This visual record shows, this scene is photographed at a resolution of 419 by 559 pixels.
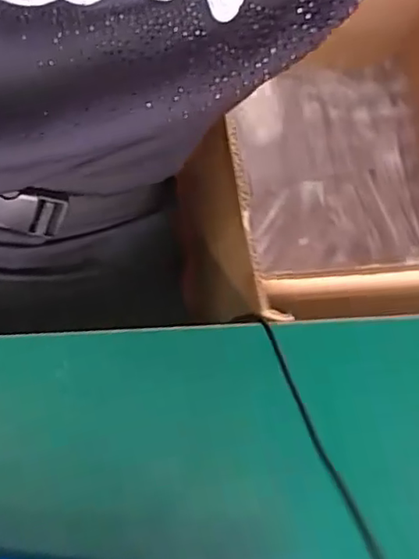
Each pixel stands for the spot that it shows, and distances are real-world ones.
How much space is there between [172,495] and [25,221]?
0.172m

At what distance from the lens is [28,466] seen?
12.52 inches

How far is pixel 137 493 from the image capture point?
0.320 metres

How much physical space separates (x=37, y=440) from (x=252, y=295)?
0.484 ft

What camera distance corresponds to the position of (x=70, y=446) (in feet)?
1.066

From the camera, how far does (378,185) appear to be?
30.94 inches

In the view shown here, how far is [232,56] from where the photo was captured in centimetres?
18.3

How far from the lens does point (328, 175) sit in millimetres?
805

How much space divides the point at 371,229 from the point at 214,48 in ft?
1.978

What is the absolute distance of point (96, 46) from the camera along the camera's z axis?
221 mm

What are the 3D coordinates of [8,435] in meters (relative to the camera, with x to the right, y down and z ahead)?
(-0.110, 0.086, 0.321)

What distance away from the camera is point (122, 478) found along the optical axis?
0.322 metres

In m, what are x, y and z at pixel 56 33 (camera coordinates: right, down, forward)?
(-0.059, -0.095, 0.226)

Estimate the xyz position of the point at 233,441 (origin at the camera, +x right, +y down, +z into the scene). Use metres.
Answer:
(0.012, 0.090, 0.342)

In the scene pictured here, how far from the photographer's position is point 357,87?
0.868 m

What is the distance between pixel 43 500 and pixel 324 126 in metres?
0.665
